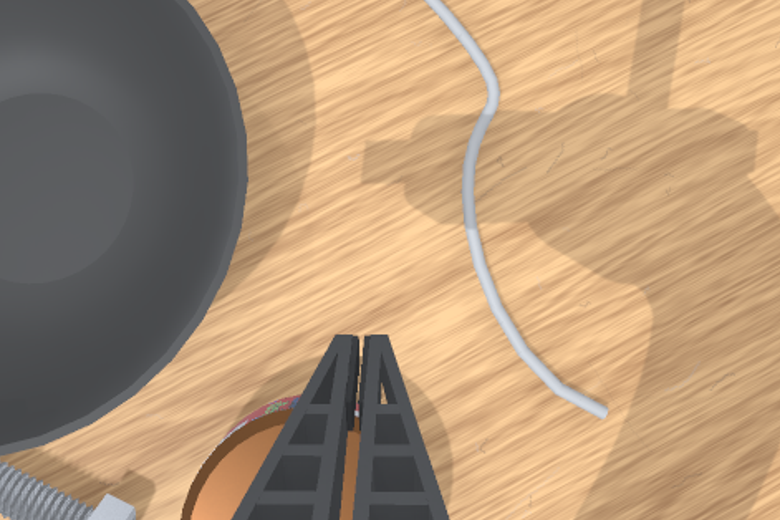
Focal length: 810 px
Straight-line distance, gripper fingertips to the bowl at 35,179? approximately 19.6 centimeters
distance left right from fingers to the spot at 774,373? 15.1 centimeters right
The bolt at 33,504 on the left side of the tool? yes
distance camera the bolt at 33,504 approximately 28.0 centimeters
